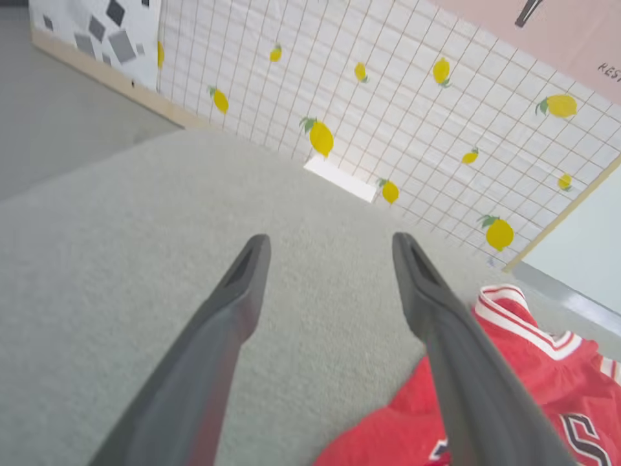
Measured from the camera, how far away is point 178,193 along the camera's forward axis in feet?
1.048

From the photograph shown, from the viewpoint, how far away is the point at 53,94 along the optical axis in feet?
3.191

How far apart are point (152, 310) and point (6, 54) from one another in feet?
4.641

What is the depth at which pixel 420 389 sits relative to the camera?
226 millimetres

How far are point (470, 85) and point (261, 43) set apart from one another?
1.797 ft

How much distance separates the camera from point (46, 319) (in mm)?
198

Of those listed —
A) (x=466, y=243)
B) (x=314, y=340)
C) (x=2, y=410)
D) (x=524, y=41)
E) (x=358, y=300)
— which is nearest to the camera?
(x=2, y=410)

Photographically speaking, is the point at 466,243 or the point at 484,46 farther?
the point at 466,243

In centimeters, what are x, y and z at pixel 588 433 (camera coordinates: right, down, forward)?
(21.1, 15.3, 22.6)

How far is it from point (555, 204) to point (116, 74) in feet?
4.591

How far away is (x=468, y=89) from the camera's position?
0.722m

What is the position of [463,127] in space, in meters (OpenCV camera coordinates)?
(0.386, -0.269, 0.768)

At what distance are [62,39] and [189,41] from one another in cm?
53.6

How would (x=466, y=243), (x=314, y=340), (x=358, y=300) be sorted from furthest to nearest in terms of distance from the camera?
1. (x=466, y=243)
2. (x=358, y=300)
3. (x=314, y=340)

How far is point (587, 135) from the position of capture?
0.689m

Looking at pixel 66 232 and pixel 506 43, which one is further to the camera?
pixel 506 43

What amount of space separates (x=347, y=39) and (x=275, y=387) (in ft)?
2.621

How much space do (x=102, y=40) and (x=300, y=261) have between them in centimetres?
115.0

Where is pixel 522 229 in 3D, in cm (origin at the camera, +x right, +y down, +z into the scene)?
(59.3, -1.1, 85.4)

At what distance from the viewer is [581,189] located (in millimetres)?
751

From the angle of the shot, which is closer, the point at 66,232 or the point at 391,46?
the point at 66,232

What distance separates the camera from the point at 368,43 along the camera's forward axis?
73.9cm

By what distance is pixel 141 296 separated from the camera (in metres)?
0.227
